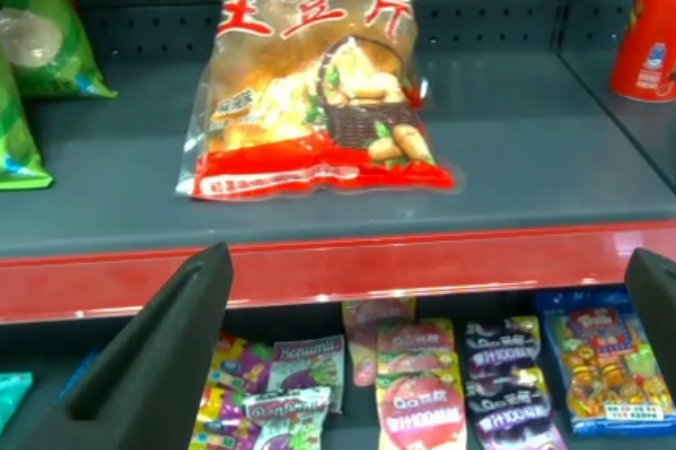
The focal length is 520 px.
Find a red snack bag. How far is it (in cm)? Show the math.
Position in the image: (305, 120)
Edges: (198, 98), (417, 98)
Size in pixels = 417 - 198 = 219 px
Real size ~ 15.2 cm
Depth = focal length * real size / size in pixels = 520 * 15.2 / 219 = 36.1 cm
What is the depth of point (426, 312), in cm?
79.1
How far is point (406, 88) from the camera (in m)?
0.347
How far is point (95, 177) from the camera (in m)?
0.367
